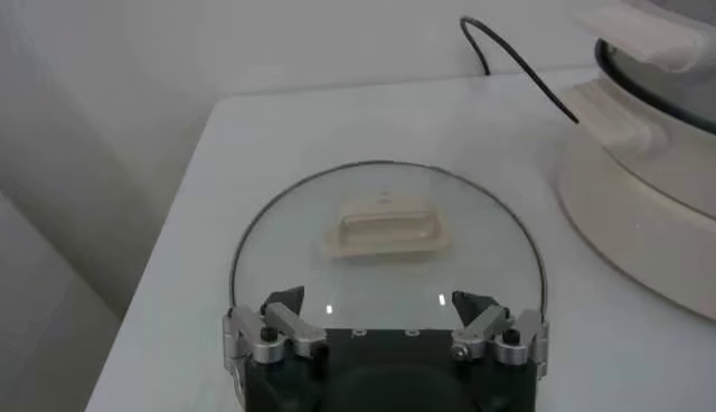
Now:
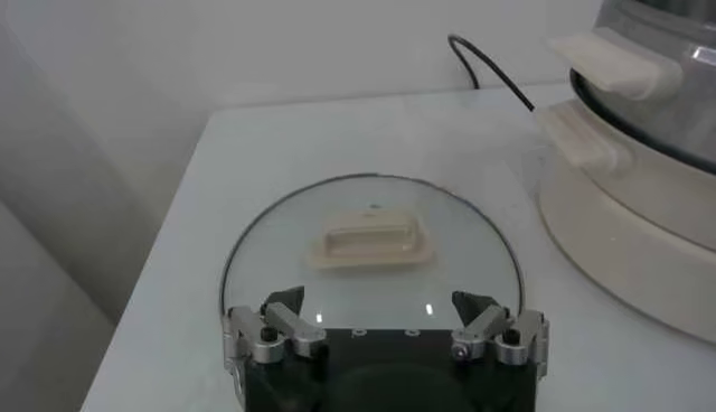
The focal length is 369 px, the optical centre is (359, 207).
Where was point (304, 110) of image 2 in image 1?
[312, 97]
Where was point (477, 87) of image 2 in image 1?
[488, 74]
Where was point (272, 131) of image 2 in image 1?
[279, 119]
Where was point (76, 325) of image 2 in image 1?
[82, 319]
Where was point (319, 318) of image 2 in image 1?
[329, 309]
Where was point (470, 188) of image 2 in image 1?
[485, 175]
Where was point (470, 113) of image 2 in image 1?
[482, 99]
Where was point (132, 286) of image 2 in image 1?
[137, 279]
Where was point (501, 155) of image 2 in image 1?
[516, 141]
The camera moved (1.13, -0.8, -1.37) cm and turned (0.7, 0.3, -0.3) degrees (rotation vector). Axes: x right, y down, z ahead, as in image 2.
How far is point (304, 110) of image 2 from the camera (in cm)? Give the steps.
Same point in image 1: (312, 97)
Lens distortion: small
With the camera's turn undone = (312, 97) rotated by (-0.7, -0.3, 0.3) degrees = (311, 102)
Shift in y = 102 - 110 = -8 px, too small to triangulate
Depth: about 58.0 cm
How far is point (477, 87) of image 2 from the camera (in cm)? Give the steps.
Same point in image 1: (488, 74)
Lens distortion: small
With the camera's turn undone = (488, 74) rotated by (-0.7, -0.3, 0.3) degrees = (486, 80)
Shift in x = 486 - 477 = 9 px, too small to triangulate
Depth: about 62.4 cm
